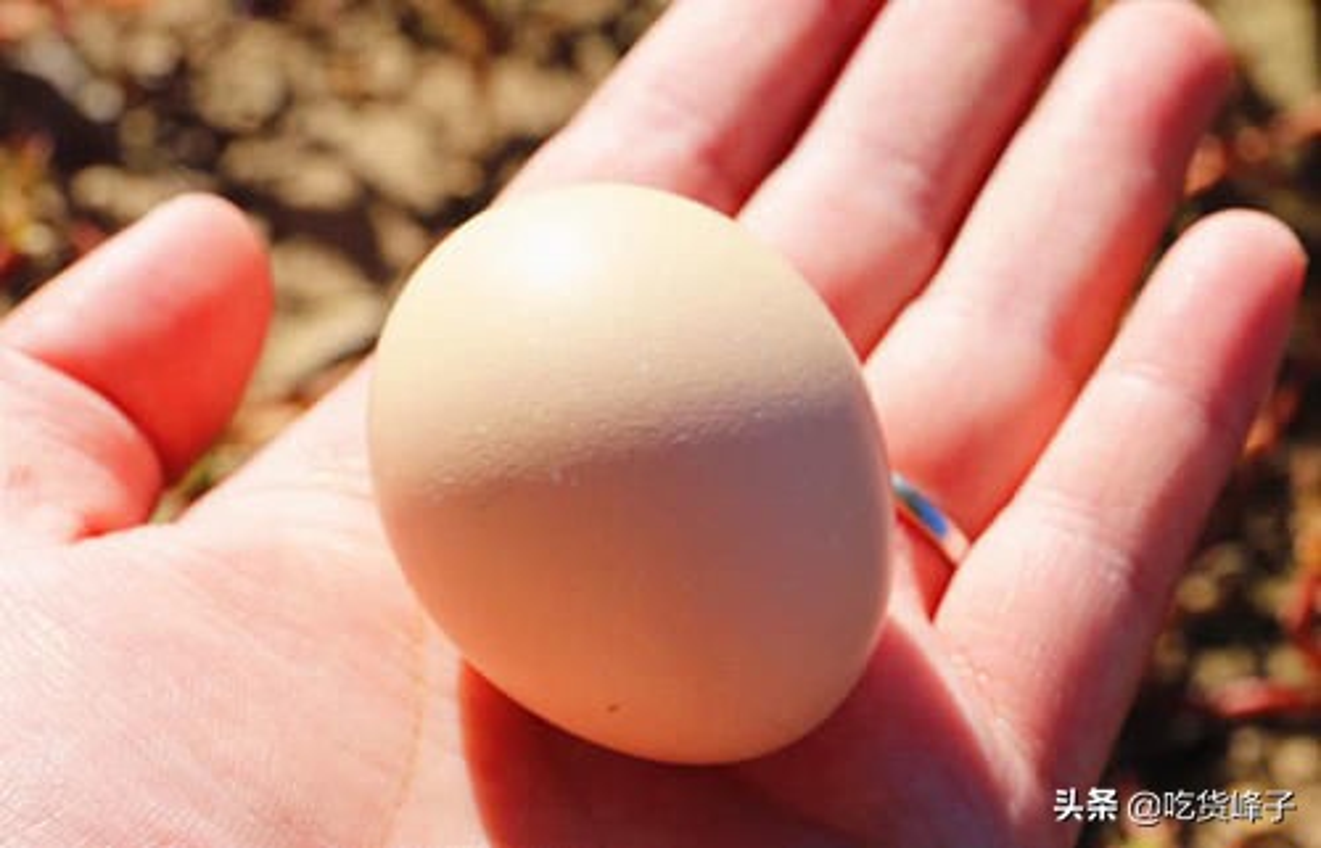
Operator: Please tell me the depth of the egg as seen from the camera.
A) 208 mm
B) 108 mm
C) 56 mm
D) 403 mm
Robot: A)
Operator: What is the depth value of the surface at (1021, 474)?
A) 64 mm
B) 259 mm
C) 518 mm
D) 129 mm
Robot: B)
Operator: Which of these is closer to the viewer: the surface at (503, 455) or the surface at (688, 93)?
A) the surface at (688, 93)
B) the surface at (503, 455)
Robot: B)
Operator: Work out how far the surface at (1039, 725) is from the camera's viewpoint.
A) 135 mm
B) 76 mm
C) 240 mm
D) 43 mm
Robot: C)
